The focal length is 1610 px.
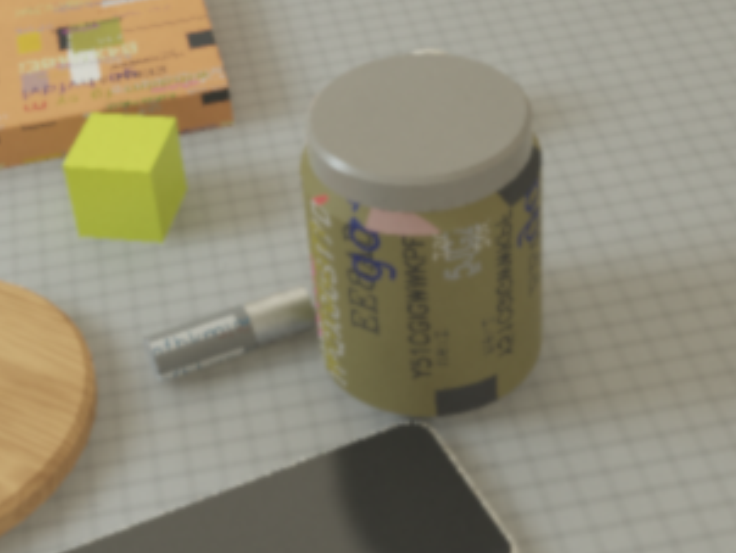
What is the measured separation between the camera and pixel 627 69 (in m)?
0.76

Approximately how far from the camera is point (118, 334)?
63.7 centimetres

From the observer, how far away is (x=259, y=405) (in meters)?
0.60

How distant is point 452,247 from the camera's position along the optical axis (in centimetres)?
53.3

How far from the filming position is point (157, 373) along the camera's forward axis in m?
0.61

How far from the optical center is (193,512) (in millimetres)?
553

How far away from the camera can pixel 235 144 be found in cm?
73.0

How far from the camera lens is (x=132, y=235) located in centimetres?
67.9
